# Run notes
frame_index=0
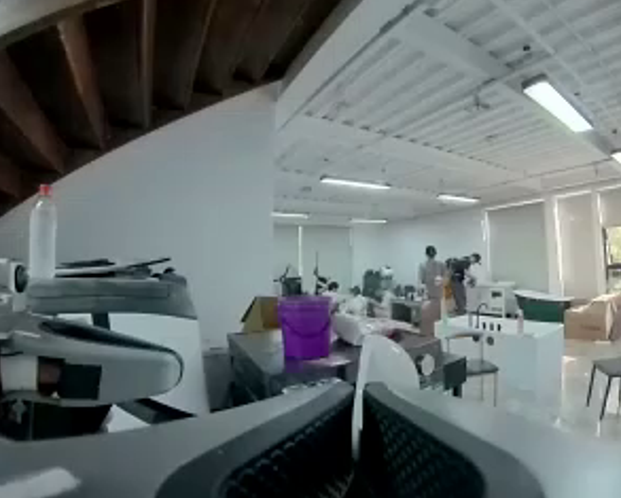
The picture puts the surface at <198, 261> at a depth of 2.1 meters.
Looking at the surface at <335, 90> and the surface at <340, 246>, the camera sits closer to the surface at <335, 90>.
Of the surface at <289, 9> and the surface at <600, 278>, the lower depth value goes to the surface at <289, 9>.
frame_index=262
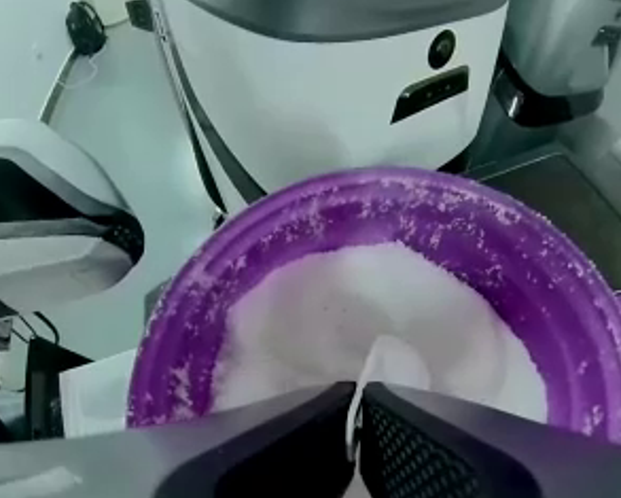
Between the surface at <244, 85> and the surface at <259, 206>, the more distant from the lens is the surface at <244, 85>.
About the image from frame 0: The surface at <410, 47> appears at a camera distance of 1.9 meters.
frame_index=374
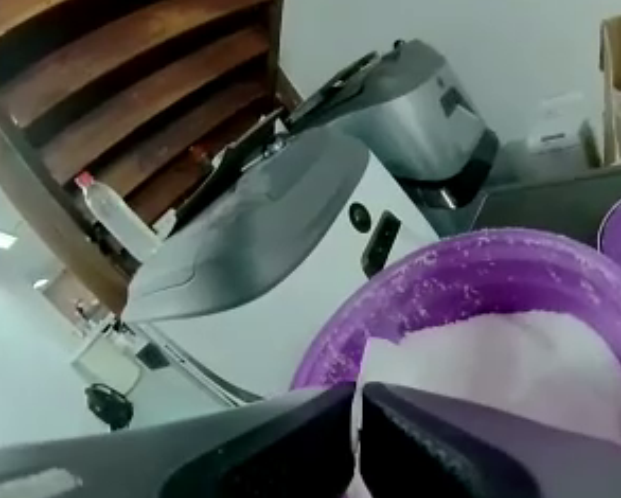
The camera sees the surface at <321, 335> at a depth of 0.2 meters.
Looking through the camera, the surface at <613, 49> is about 0.4 meters away.
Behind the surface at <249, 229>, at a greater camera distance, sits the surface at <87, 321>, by 4.1 meters.
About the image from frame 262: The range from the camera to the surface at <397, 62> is 0.3 meters.
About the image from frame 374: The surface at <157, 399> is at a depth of 3.0 meters.
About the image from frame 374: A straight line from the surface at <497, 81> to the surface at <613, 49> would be 0.7 meters long.
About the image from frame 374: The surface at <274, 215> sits 0.4 meters from the camera.
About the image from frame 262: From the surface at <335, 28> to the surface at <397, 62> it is 0.1 meters.
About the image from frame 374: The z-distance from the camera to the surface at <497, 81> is 1.1 meters.
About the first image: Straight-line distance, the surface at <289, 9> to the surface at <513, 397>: 3.6 meters.
